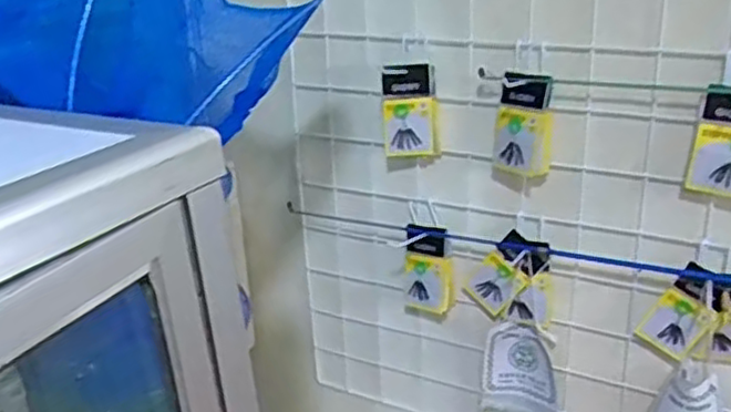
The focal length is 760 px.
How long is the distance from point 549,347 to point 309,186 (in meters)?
0.324

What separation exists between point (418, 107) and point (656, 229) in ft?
0.842

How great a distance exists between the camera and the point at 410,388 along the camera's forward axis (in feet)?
3.065

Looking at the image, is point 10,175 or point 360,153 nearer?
point 10,175

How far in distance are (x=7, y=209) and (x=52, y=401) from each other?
1.253ft

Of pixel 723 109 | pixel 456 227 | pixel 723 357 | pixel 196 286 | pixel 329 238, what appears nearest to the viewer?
pixel 196 286

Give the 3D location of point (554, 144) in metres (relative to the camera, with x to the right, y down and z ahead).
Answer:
(0.181, -0.059, 0.727)

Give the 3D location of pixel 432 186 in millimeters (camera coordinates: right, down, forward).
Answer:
(72, -21, 816)

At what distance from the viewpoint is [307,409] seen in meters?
1.019

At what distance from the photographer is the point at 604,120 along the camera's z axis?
706 mm

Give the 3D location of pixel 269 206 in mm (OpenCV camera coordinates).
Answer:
(-117, 1, 926)

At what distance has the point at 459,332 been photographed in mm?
863

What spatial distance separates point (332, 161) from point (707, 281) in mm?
407

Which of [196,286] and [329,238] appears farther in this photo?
[329,238]

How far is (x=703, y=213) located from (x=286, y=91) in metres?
0.452

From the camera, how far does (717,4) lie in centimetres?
63.1

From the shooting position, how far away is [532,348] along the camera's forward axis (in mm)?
815

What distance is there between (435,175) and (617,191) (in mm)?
187

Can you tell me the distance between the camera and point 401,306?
35.16 inches

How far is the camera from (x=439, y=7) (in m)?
0.740

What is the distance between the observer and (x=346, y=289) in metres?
0.922

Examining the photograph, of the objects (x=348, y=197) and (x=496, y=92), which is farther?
(x=348, y=197)

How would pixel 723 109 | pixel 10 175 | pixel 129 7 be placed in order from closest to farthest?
pixel 10 175 < pixel 129 7 < pixel 723 109
